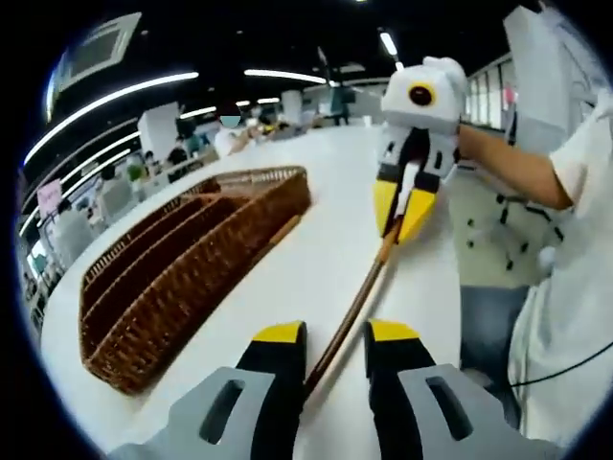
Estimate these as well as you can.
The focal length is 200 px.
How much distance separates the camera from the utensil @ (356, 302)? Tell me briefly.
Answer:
Close to 0.123 m.
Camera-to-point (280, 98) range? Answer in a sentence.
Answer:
That's 4.267 m.
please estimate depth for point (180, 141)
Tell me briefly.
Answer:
Somewhere near 2.703 m.
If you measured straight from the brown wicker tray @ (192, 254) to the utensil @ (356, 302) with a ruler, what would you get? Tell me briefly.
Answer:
About 0.131 m, straight-line.
